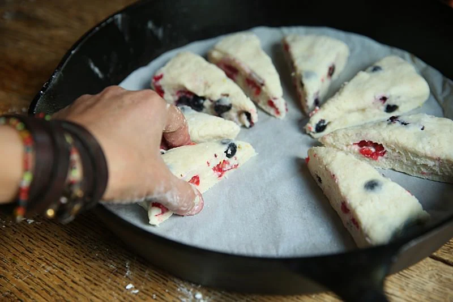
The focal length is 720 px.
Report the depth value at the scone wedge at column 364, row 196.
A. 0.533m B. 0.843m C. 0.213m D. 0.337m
A
